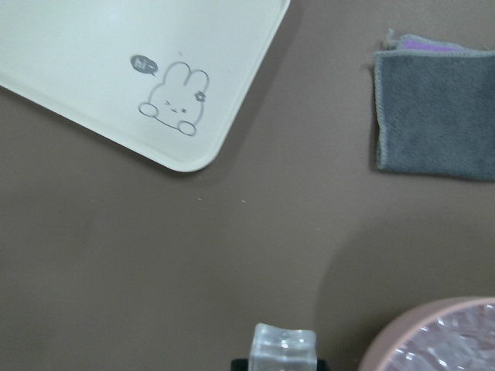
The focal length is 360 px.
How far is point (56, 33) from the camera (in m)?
0.35
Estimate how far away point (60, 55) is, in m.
0.35
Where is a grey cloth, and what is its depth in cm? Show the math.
Position in the image: (437, 112)
Opposite edges: (434, 41), (434, 175)
Apparent span = 175 − 41 = 134 px
Actual span ≈ 13.0 cm
Distance = focal length × actual span / apparent span = 360 × 13.0 / 134 = 34.9 cm
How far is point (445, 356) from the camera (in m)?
0.27
